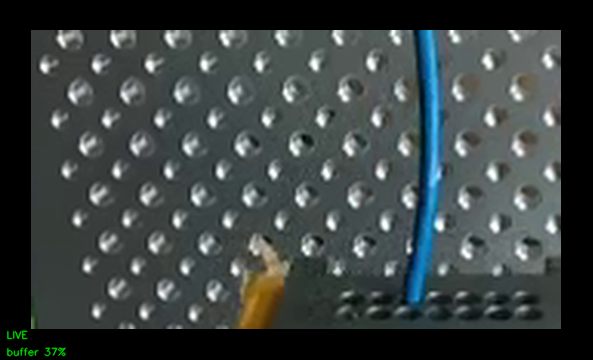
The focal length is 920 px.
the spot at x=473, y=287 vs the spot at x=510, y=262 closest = The spot at x=473, y=287.
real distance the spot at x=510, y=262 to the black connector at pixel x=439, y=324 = 0.224 m.
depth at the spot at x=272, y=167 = 0.341 m.
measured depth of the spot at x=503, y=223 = 0.325 m.
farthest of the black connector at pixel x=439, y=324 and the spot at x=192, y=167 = The spot at x=192, y=167.
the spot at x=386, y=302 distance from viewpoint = 0.119 m.
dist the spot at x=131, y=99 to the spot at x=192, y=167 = 0.032 m.
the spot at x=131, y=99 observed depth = 0.346 m.
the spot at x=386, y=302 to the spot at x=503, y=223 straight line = 0.215 m.
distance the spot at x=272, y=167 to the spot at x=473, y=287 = 0.226 m.
